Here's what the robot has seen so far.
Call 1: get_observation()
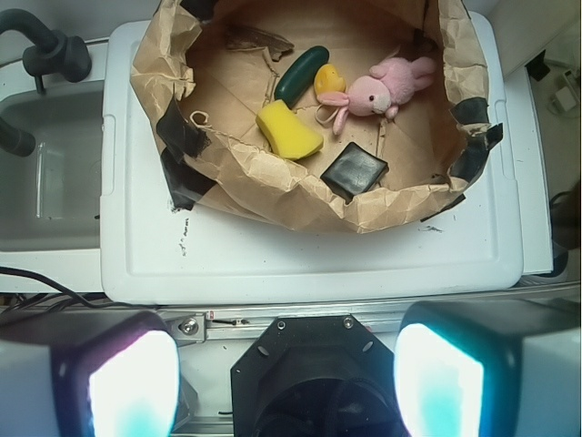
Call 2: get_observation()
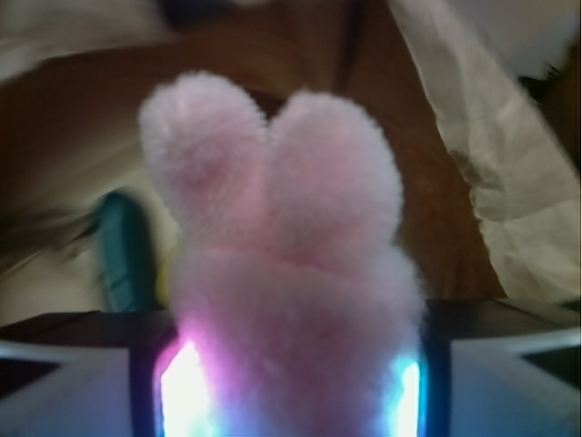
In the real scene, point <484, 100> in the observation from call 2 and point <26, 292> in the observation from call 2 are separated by 19 centimetres, point to point.
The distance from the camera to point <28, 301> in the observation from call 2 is 14 centimetres.
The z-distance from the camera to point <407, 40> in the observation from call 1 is 28 centimetres.
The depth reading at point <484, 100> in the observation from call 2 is 6 centimetres.
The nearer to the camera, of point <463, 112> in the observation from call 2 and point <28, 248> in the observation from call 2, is point <463, 112> in the observation from call 2.
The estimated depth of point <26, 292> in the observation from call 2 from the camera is 14 centimetres.
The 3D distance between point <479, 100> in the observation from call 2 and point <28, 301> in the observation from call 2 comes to 19 centimetres.
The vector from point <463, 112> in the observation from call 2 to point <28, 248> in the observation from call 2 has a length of 18 centimetres.
